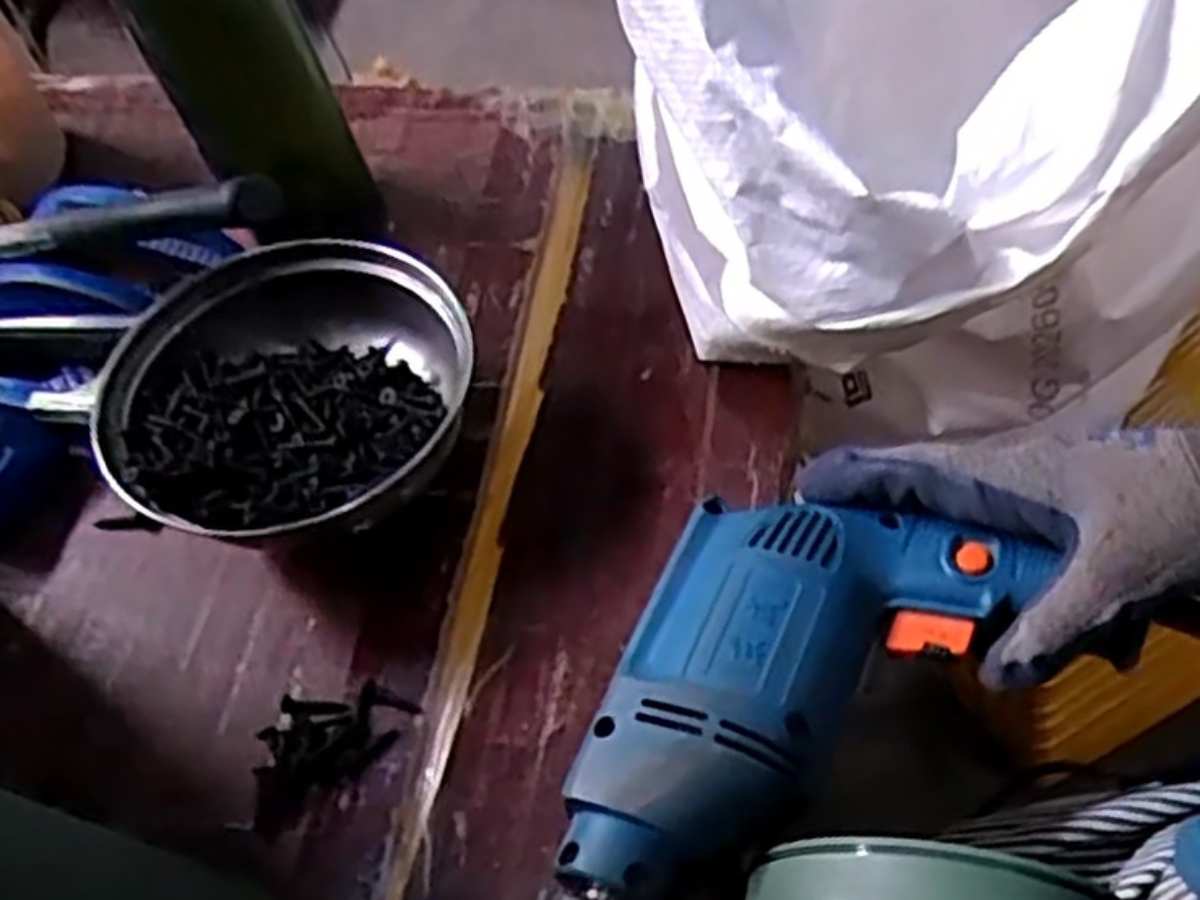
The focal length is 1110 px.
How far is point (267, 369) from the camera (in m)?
0.458
